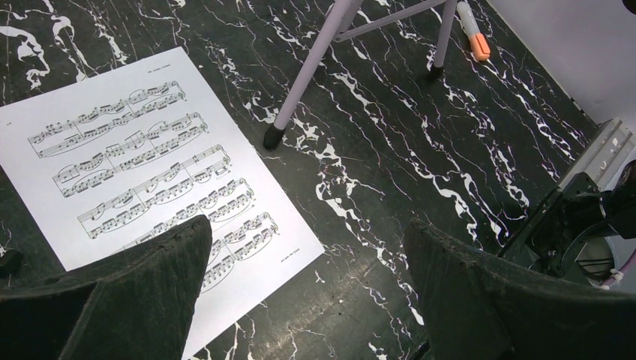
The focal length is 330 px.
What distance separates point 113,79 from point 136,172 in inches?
4.38

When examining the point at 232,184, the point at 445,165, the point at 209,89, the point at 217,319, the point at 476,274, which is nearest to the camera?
the point at 476,274

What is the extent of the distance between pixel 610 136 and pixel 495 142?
0.953 feet

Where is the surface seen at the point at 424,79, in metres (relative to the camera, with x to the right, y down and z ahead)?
(0.173, -0.160, 0.498)

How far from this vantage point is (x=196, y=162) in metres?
0.348

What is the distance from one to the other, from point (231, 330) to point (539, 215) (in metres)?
0.456

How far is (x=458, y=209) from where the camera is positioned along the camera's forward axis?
0.437 metres

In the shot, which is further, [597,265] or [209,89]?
[597,265]

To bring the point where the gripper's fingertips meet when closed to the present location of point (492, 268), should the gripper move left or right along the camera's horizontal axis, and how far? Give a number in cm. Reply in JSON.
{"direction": "right", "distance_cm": 5.0}

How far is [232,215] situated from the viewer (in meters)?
0.343

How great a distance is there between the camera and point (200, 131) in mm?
361

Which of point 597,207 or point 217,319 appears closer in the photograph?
point 217,319

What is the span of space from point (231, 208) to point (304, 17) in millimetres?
299

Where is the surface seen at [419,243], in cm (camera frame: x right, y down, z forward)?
(4.2, 2.3, 12.6)

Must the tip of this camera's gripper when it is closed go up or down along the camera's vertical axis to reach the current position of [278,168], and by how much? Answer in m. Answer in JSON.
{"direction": "up", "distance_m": 0.035}

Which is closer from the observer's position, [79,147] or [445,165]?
[79,147]

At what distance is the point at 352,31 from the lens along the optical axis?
18.29 inches

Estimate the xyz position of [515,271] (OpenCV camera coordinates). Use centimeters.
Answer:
(5.3, 2.3, 8.4)

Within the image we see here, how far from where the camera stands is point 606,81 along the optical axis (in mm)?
594

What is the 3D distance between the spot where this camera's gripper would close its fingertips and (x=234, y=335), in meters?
0.215

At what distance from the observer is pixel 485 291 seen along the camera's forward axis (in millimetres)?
79

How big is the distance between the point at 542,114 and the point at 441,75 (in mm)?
210

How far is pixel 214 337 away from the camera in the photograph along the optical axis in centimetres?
30.1

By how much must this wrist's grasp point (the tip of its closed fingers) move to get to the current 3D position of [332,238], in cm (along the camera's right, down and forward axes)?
(2.6, 4.5, 22.0)

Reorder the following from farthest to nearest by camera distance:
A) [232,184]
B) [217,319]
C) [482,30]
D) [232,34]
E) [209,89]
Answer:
1. [482,30]
2. [232,34]
3. [209,89]
4. [232,184]
5. [217,319]

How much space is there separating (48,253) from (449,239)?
1.086 ft

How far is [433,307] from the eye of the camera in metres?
0.112
